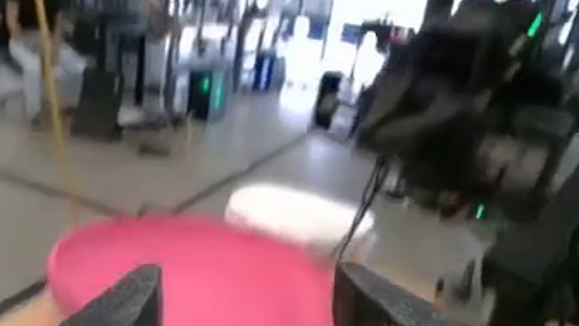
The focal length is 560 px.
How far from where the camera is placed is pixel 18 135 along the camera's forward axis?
3722mm

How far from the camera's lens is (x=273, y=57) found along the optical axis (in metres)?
4.984

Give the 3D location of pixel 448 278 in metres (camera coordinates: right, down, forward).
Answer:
(0.225, 0.168, 0.838)

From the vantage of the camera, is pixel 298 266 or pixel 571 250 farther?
pixel 571 250

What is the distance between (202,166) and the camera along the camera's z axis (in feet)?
12.349

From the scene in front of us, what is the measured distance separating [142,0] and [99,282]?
405.0 cm

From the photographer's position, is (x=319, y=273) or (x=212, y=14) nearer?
(x=319, y=273)

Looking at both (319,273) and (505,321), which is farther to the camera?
(505,321)

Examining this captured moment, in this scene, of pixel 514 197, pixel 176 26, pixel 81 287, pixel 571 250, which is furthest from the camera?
pixel 176 26

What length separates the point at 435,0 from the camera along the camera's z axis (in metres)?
1.056

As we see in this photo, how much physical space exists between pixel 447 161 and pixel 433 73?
7.0 centimetres

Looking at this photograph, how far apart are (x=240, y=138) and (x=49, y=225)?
6.944 ft

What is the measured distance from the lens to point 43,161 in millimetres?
3366

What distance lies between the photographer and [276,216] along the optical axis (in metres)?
1.545

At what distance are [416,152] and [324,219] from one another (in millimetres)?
1171

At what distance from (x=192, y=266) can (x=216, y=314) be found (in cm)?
7.1

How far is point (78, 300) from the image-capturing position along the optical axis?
0.321 metres

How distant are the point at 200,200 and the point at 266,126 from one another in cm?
176.3

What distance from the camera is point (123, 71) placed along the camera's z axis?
411.9 cm

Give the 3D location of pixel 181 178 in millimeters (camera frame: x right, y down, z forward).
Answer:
(-690, 98, 3489)

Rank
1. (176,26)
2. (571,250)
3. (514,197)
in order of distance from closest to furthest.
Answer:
1. (514,197)
2. (571,250)
3. (176,26)

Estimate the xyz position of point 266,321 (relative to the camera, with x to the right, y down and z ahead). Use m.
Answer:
(-0.015, 0.100, 0.348)

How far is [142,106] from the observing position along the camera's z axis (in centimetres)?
437.6
